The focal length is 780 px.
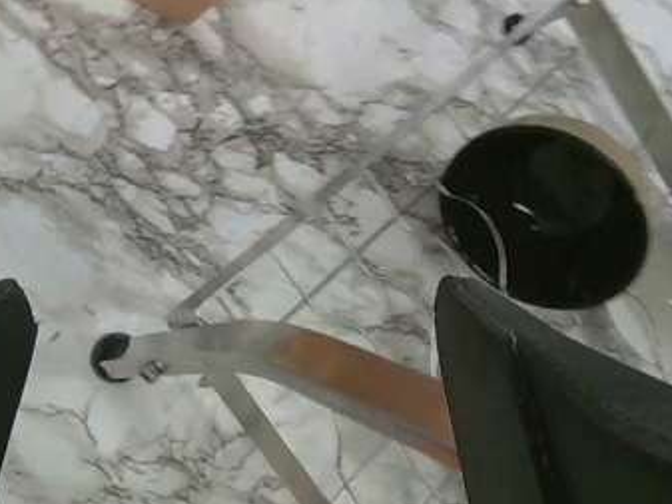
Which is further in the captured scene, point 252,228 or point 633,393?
point 252,228

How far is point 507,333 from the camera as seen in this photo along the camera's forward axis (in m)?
0.11

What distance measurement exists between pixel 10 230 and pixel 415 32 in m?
0.30

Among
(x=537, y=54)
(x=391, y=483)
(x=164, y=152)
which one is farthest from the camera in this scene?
(x=537, y=54)

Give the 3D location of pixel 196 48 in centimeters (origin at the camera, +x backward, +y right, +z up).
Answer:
(-42.1, -7.7, 11.2)

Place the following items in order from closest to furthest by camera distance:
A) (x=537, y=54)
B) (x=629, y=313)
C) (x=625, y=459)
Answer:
1. (x=625, y=459)
2. (x=629, y=313)
3. (x=537, y=54)

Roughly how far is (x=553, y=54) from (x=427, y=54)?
0.426 feet

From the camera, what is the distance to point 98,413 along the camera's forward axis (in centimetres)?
36.0

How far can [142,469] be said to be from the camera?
0.37 meters

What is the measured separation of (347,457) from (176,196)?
6.67 inches

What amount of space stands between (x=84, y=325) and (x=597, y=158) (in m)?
0.27

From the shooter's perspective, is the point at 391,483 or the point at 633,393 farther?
the point at 391,483

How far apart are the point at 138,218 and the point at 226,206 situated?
5.1 centimetres

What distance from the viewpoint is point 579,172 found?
421 millimetres

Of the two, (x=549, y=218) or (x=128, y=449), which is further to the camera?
(x=549, y=218)

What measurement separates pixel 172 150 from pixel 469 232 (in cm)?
17.5

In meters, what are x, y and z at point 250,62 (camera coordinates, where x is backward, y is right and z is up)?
(-0.440, -0.049, 0.108)

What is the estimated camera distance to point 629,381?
96mm

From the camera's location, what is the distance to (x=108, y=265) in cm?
37.3

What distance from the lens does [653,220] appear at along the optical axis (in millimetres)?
394

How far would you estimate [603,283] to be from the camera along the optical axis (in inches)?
16.76

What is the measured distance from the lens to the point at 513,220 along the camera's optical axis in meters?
0.45

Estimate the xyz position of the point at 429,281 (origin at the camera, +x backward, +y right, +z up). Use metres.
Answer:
(-0.490, 0.056, -0.018)
